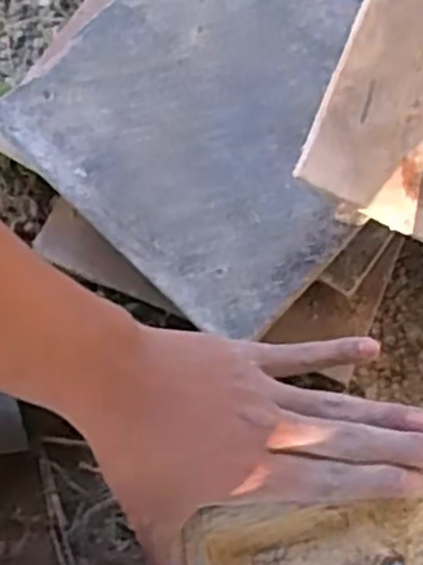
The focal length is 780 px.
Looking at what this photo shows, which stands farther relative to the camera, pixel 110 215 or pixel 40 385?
pixel 110 215

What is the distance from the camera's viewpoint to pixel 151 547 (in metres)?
0.43

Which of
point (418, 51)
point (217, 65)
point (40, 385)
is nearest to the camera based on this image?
point (40, 385)

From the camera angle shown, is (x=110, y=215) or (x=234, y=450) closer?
(x=234, y=450)

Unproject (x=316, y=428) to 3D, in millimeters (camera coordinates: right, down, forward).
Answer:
(55, 74, 416)

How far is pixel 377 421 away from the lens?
1.391 ft

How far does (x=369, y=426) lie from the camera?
419 mm

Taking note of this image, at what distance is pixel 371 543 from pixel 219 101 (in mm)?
297

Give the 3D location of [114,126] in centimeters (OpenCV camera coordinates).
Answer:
(-6.8, -11.0, 54.7)

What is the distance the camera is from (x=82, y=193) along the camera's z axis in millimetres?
542

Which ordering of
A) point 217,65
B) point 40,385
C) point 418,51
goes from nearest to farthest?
point 40,385
point 418,51
point 217,65

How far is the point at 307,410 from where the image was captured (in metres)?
0.43

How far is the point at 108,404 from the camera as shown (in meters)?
0.39

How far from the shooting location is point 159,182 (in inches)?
21.06

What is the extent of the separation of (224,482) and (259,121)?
245 mm

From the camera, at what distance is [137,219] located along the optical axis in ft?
1.74

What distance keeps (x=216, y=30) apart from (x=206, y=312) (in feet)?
0.67

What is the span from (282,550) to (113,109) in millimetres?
306

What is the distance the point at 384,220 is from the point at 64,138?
0.751 ft

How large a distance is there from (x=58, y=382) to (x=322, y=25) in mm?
316

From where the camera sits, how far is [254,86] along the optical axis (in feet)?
1.77

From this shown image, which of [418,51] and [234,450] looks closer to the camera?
[234,450]

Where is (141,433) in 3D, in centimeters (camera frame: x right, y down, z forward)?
(-3.2, 7.1, 40.0)
